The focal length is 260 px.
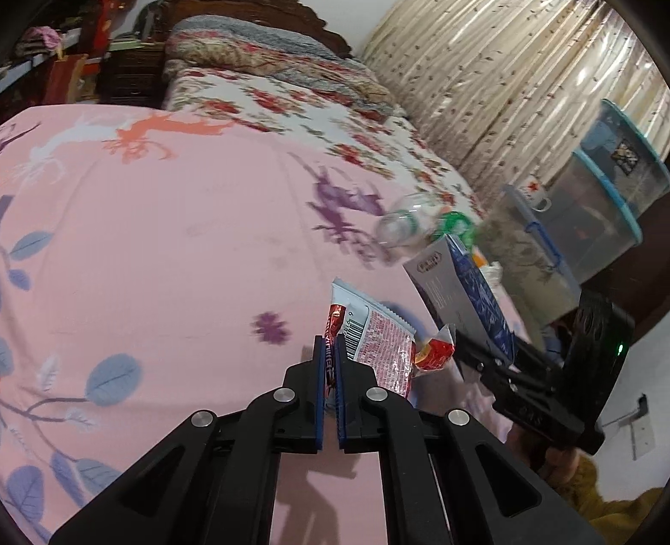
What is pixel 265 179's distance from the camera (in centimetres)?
30.2

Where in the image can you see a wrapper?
[378,336]

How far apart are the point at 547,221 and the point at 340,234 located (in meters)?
0.772

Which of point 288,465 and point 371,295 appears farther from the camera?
point 371,295

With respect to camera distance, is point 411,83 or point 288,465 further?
point 411,83

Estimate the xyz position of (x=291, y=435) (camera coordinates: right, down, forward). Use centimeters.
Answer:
(-1.2, 4.6, 6.3)

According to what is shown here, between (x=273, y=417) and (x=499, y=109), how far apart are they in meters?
1.772

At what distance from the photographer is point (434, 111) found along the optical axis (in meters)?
1.464

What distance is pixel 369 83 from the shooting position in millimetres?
1346

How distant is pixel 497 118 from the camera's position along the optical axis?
3.719 ft

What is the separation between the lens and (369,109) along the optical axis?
1.339 meters

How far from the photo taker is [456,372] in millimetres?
265

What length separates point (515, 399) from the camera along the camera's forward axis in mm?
122

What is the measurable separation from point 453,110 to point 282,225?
5.628 ft

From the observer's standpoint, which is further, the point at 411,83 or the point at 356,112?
the point at 411,83

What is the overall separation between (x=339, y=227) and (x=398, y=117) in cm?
160.6

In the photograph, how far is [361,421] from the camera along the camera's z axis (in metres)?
0.071

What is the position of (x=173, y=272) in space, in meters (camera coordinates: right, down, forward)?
(-0.117, -0.001, 0.165)
